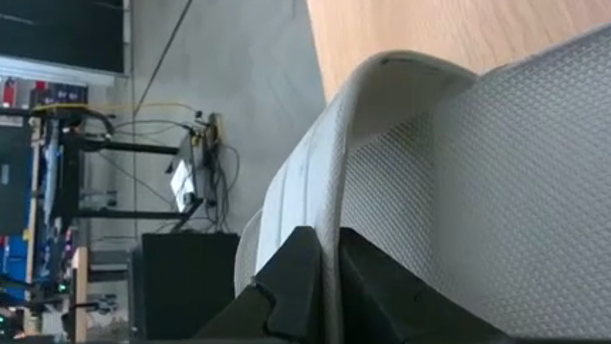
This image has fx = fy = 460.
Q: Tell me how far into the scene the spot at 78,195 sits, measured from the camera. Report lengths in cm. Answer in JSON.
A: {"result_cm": 270.3}
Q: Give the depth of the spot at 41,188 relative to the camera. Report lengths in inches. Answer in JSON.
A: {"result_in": 100.2}
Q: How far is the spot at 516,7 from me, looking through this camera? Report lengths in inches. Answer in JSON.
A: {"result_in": 6.1}
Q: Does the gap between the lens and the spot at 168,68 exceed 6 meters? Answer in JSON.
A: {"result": false}
